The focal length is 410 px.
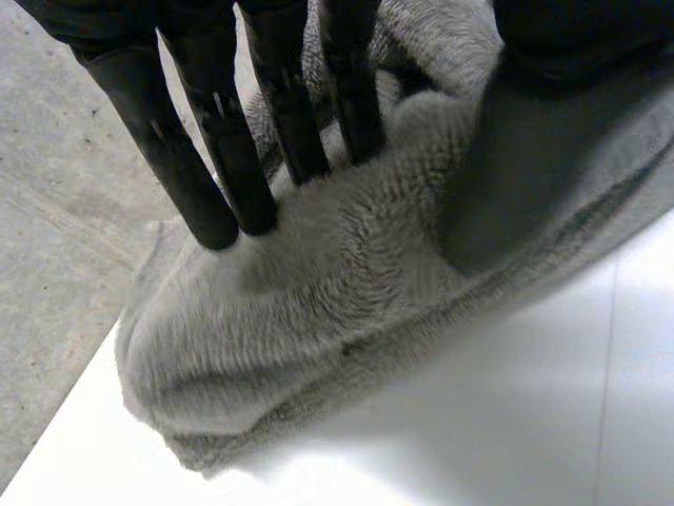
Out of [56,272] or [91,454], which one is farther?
[56,272]

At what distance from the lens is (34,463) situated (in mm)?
416

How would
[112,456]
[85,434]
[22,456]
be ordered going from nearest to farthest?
[112,456] < [85,434] < [22,456]

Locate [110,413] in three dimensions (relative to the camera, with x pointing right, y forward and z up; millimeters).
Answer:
(-196, 353, -136)

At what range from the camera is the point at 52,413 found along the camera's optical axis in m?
0.47

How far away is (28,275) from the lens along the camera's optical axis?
1.539 feet

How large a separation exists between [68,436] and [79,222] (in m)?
0.25

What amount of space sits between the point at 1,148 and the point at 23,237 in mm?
103

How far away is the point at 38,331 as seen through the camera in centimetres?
47.1

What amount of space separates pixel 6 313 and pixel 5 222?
3.99 inches

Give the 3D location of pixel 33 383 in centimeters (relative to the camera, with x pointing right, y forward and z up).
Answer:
(-34.5, 46.3, -14.3)

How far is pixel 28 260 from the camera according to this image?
1.543 feet

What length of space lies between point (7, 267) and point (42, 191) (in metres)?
0.10

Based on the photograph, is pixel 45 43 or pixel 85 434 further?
pixel 45 43

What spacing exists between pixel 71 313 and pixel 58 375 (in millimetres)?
73

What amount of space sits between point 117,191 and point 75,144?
0.07 meters

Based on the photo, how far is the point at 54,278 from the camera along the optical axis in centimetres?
48.5

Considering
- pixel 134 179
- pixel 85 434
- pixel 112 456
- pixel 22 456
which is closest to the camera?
pixel 112 456

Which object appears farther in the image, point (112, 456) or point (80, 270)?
point (80, 270)

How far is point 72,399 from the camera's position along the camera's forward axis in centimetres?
45.9

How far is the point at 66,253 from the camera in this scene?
1.627 ft

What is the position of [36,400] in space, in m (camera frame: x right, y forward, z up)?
(-0.342, 0.464, -0.163)

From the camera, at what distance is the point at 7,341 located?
1.484 feet
